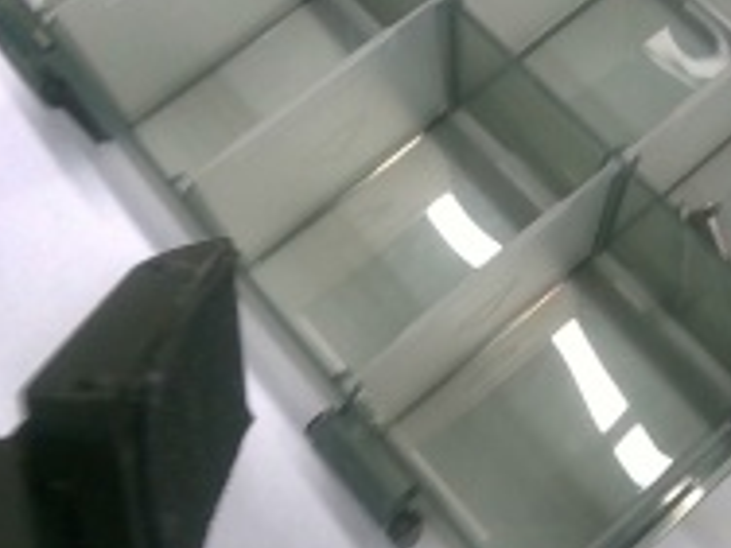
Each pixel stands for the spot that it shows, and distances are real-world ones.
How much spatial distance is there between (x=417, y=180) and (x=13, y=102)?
0.103m

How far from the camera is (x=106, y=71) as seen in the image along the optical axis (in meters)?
0.193

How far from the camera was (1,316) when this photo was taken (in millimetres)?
199

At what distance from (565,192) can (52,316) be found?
0.388 feet

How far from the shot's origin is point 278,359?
0.187 meters

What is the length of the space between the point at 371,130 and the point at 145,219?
59mm

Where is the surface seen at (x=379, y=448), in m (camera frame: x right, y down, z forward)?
(0.002, 0.029, 0.140)

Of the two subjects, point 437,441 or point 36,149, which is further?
point 36,149

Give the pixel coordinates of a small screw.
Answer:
[701,215]

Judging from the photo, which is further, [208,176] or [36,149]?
[36,149]

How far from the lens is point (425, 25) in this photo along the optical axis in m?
0.166

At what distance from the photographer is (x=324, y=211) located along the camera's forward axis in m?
0.196

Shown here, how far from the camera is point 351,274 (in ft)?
0.622

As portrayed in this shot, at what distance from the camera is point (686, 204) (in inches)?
7.25

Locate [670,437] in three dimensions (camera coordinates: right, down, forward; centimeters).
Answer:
(6.3, 3.4, 16.8)

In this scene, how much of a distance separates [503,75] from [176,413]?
0.110 meters

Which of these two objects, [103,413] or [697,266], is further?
[697,266]

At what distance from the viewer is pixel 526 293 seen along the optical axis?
17.1 centimetres
